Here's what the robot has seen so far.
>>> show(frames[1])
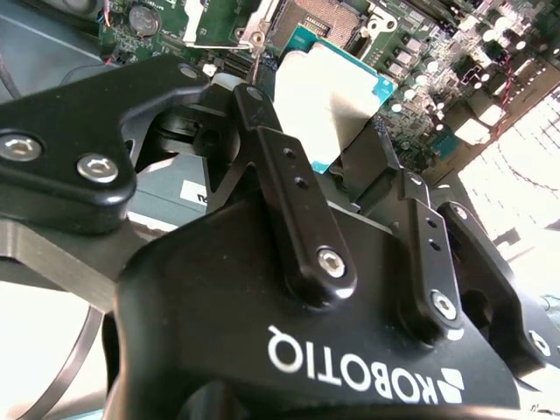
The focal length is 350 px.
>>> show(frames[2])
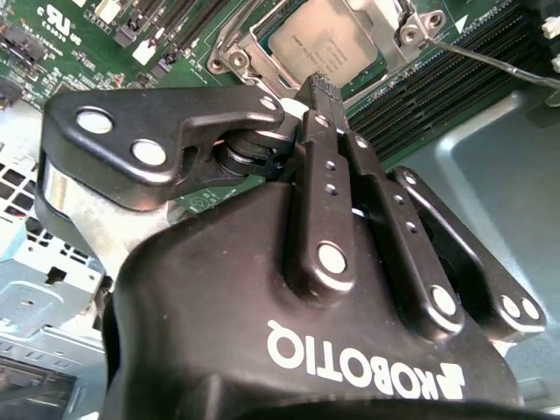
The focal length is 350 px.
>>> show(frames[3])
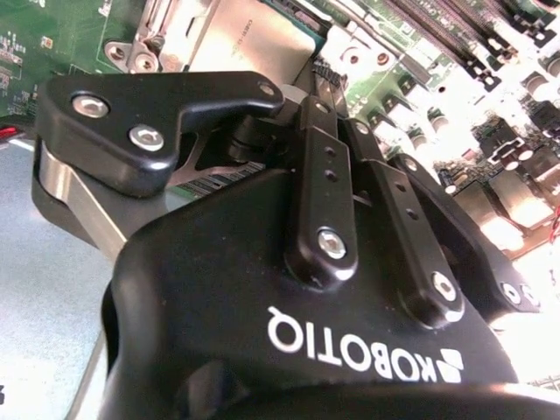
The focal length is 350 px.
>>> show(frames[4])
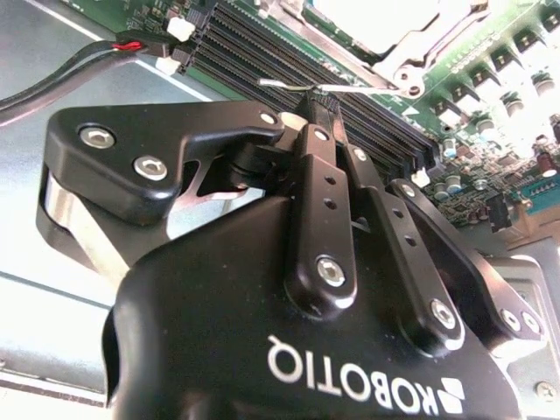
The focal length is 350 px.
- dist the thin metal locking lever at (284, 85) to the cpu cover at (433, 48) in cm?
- Straight line: 6.8 cm.
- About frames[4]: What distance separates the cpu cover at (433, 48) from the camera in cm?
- That's 14.6 cm.
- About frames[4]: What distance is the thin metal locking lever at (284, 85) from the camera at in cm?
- Roughly 17.2 cm.
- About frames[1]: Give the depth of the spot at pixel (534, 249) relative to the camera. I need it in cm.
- Close to 21.7 cm.
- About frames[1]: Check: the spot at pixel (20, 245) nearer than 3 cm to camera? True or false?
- False
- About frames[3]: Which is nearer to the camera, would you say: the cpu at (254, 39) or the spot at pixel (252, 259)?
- Looks like the spot at pixel (252, 259).
